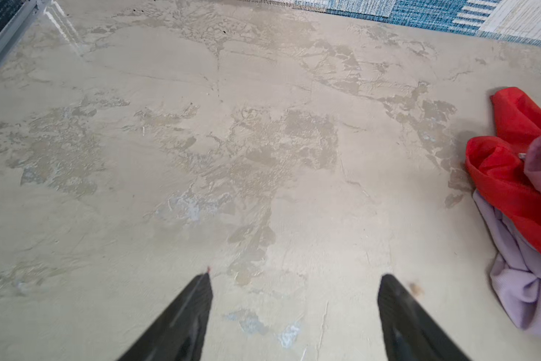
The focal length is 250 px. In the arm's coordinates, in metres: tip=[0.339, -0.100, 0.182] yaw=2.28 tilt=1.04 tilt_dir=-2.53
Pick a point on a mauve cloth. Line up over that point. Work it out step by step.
Mauve cloth: at (524, 276)
Where the gripper would land: (262, 305)
Offset right in the image ≈ 0.288 m
Offset up in the image ≈ 0.026 m
Image right, in the arm's axes = (cos(yaw), sin(yaw)) = (cos(2.28), sin(2.28)) = (-0.651, 0.759)
Image up, in the arm's axes = (-sin(yaw), cos(yaw)) = (-0.759, -0.651)
Move = offset right × image right + offset up × image up = 0.288 × (-0.651, 0.759) + 0.026 × (-0.759, -0.651) = (-0.207, 0.202) m
Goal = tip + move = (0.339, -0.100) + (-0.207, 0.202) = (0.132, 0.102) m
Distance to move = √((-0.207)² + 0.202²) = 0.289 m
Lined up already (within 0.02 m)? 0.289 ≥ 0.02, so no
